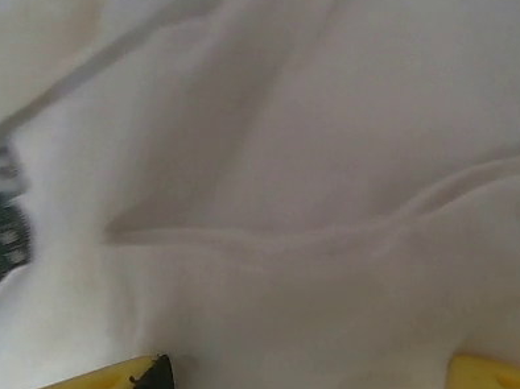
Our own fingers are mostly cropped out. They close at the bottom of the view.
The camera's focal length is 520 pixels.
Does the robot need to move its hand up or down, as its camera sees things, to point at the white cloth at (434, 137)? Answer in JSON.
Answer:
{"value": "up"}
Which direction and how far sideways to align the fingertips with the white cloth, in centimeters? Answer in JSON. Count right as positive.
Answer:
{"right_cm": 2.5}
